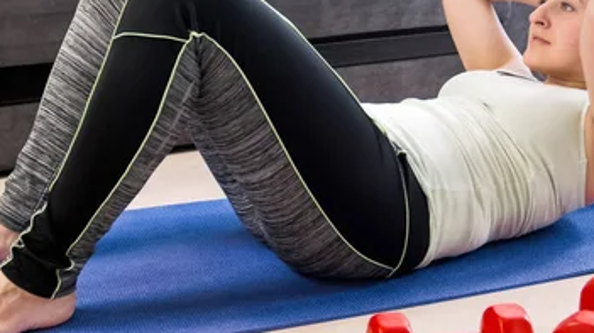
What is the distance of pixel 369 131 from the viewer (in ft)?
4.76

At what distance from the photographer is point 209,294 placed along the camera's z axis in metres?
1.58

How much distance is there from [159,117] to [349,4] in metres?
1.25

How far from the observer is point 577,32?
157cm

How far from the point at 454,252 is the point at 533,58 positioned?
365 mm

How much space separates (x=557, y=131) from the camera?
1.57m

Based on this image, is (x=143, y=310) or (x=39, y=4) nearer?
(x=143, y=310)

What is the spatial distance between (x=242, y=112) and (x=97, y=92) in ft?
0.67

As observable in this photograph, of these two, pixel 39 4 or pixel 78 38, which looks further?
pixel 39 4

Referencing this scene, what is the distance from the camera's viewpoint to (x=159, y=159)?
1.35m

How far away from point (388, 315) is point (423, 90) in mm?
1448

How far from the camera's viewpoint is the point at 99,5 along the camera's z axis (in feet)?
4.71

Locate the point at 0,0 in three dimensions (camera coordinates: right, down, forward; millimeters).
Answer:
(-650, -365, 2111)

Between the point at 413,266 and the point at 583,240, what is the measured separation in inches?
14.8

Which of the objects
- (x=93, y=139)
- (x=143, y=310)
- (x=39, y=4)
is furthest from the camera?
(x=39, y=4)

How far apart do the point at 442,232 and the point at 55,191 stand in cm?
62

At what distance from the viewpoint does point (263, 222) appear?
4.85 feet

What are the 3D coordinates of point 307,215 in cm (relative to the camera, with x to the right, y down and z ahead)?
(2, 7, 142)

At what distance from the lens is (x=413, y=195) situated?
1489mm

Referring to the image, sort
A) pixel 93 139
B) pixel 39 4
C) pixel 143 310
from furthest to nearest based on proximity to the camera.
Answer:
pixel 39 4, pixel 143 310, pixel 93 139

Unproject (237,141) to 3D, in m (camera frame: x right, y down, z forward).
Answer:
(-0.09, -0.04, 1.38)

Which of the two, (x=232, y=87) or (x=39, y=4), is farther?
(x=39, y=4)

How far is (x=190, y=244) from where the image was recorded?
1.79 metres
